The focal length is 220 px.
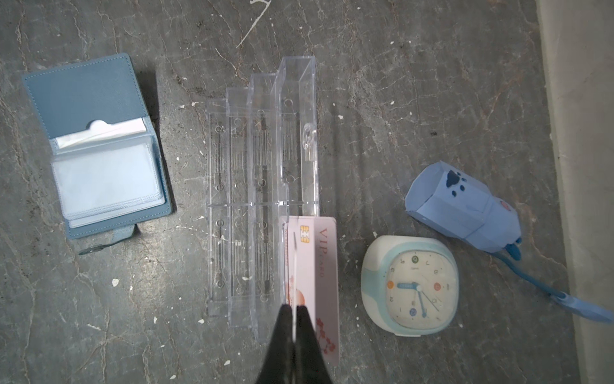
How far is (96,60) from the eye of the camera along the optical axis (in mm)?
216

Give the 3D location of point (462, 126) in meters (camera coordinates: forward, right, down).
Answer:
(0.275, 0.216, -0.079)

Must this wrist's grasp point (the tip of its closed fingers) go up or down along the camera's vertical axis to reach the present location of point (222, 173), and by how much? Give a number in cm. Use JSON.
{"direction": "up", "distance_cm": 7.0}

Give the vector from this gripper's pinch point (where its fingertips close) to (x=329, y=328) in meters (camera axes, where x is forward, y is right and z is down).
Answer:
(0.046, 0.024, 0.032)

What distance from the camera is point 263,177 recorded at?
246 millimetres

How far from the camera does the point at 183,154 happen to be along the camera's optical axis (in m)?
0.24

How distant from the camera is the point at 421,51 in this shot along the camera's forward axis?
0.28m

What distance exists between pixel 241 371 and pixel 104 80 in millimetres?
319

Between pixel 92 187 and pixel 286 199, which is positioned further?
pixel 92 187

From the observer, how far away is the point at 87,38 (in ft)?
0.77

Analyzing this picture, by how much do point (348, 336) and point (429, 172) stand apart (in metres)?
0.20

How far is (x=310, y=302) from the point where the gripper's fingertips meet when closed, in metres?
0.06

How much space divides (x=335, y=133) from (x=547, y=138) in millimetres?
291

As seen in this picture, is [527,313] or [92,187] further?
[527,313]

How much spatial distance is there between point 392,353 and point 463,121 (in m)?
0.28

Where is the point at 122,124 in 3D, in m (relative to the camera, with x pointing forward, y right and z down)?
(0.225, -0.179, -0.067)

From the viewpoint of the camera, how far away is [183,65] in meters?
0.24

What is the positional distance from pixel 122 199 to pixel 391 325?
0.30m

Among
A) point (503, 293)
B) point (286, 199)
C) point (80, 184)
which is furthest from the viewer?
point (503, 293)

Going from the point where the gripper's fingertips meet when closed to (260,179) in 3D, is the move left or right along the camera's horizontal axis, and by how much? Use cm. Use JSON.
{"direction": "left", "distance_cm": 3.8}

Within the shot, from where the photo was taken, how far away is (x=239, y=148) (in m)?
0.24

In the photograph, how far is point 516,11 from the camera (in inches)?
11.51

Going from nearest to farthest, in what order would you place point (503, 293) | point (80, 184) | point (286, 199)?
point (286, 199)
point (80, 184)
point (503, 293)

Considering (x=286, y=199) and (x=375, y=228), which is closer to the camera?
(x=286, y=199)

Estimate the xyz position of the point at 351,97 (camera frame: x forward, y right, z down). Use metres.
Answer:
(0.262, 0.071, -0.108)

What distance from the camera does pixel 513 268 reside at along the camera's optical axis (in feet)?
0.81

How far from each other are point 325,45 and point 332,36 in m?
0.01
